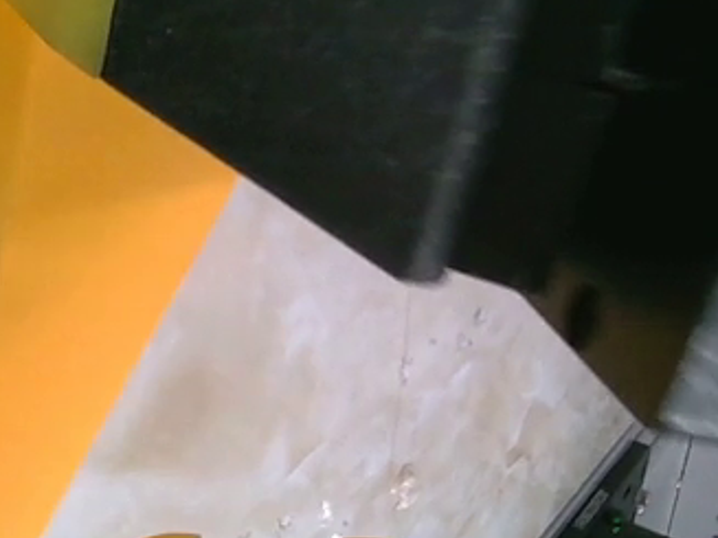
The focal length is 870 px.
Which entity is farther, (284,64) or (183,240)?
(183,240)

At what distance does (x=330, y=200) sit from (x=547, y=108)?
0.019m

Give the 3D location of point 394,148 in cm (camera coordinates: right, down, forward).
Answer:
(0.3, -0.9, 6.7)

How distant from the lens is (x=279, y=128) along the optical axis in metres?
0.066

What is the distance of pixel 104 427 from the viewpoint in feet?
0.466

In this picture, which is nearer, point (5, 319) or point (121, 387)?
point (5, 319)

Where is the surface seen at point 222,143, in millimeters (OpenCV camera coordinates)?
(-11, -10, 66)

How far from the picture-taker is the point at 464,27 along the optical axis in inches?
2.53

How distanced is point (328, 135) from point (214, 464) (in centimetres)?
12.0

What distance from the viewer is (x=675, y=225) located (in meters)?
0.066

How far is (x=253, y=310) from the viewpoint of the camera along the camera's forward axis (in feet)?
0.557

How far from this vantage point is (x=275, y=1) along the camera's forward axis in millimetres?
62

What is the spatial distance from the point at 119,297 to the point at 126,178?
20 millimetres

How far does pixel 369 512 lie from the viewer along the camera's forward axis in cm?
24.2

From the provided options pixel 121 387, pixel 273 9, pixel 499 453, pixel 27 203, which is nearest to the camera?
pixel 273 9

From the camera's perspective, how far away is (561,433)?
39.5 cm

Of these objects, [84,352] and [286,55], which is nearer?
[286,55]

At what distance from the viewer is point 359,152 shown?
0.067 metres

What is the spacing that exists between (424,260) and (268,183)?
1.4cm

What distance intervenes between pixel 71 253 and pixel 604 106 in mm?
83

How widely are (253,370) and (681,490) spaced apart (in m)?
0.693

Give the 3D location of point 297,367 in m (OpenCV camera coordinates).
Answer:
(-0.014, 0.022, 0.190)

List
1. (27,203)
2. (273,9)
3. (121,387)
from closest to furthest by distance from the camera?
(273,9), (27,203), (121,387)
